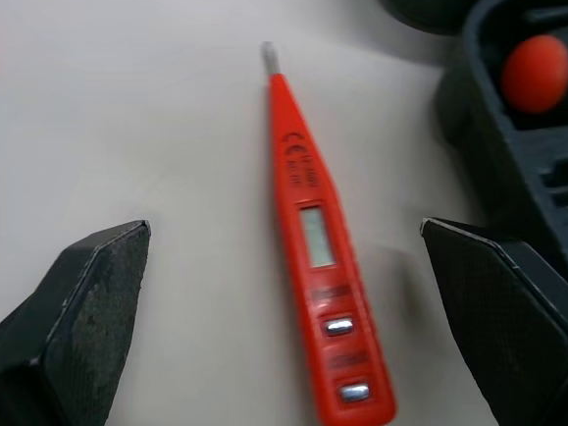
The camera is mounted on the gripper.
### For this image, determine the depth of the surface at (385, 271). Answer in a sentence.
That's 10.2 centimeters.

### What's nearer the camera in this picture, the red tester pen at pixel (317, 243) or the surface at (507, 308)? Tell me briefly.
Going with the surface at (507, 308).

### The surface at (328, 236) is how far from the camera? Tell me briefly.
10.1 centimeters, roughly.

### How do the surface at (544, 179) and the surface at (471, 313) compare, which is closer to the camera? Answer in a sentence.
It looks like the surface at (471, 313) is nearer.

### Roughly how far is the red tester pen at pixel (317, 243) from the surface at (471, 313) in the actual scene? Answer in a sentence.
That's roughly 3.9 centimeters.

### The surface at (375, 51) is how far from the camera? Tell me briefly.
13.4 centimeters from the camera.

### How far is the surface at (355, 100) from where the picture was taken? Answer in a sentence.
The camera is 12.4 centimeters from the surface at (355, 100).

